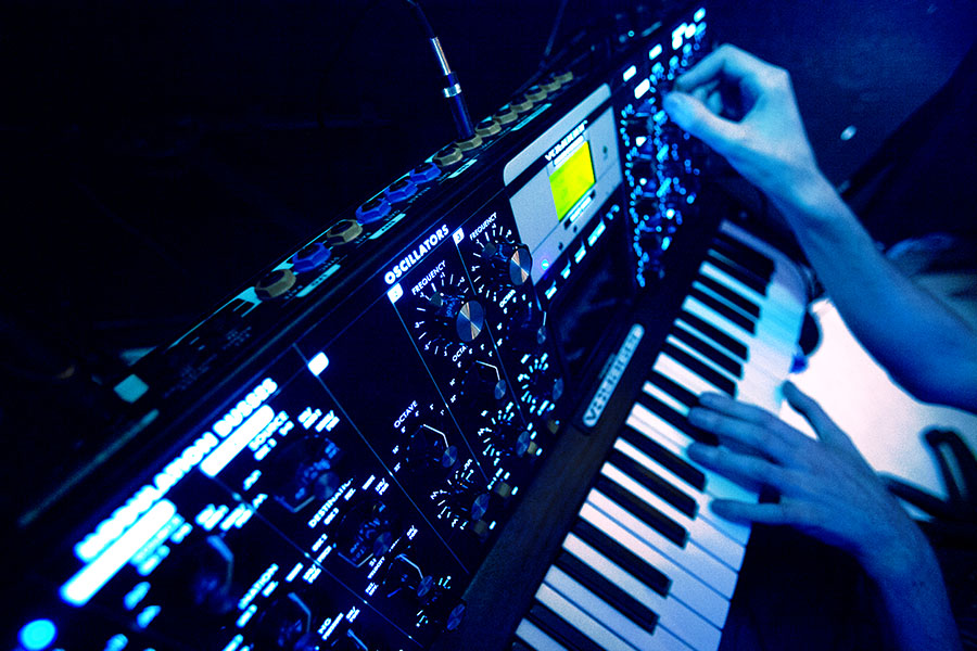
<question>Please, the length of the white piano key located at (669,547), in cm? Digits only.</question>
<answer>13.9</answer>
<question>Report the longest visible dimension of the black piano key located at (607,591). I need it in cm. Digits only.</question>
<answer>8.8</answer>
<question>please estimate depth for the black piano key located at (607,591)
I need it in cm. Digits only.</question>
<answer>39.6</answer>
<question>Quick one: depth of the white piano key located at (669,547), in cm? Digits only.</question>
<answer>42.8</answer>
